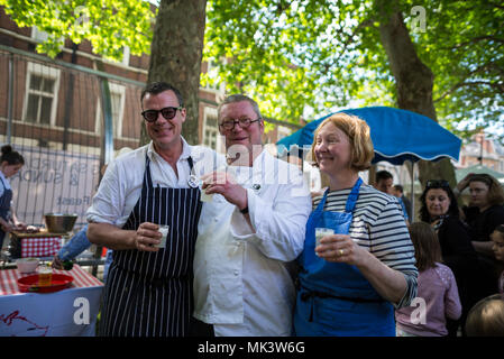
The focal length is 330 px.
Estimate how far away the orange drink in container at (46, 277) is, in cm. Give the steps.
Edge pixels: (45, 265), (45, 286)
Actual size: about 15.5 cm
Apparent size = 286 - 265 = 21 px
Distance = focal length * actual size / apparent size = 330 * 15.5 / 21 = 243.6 cm
